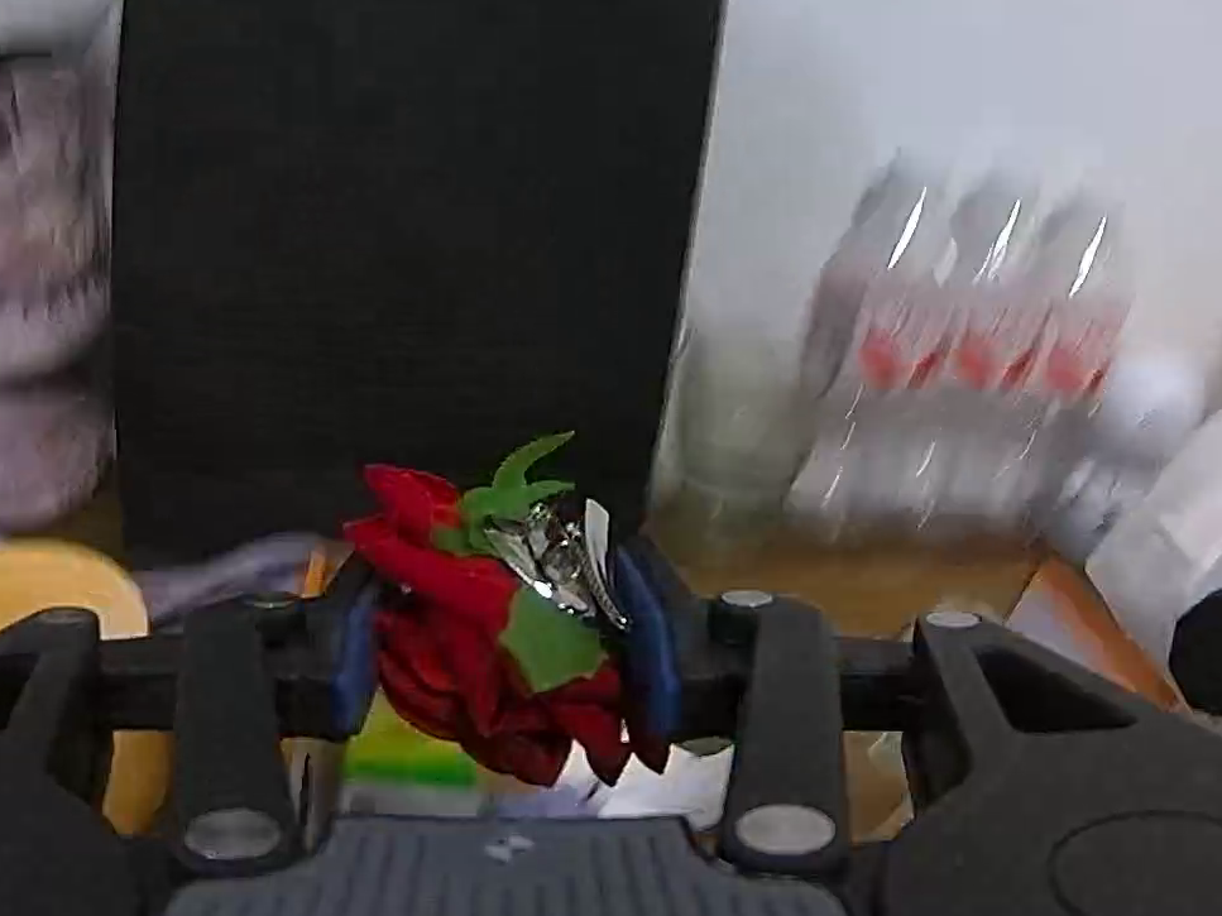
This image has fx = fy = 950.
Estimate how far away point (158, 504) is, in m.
0.430
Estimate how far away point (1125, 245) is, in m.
0.510
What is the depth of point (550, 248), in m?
0.390
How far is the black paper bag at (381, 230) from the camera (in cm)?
40.6
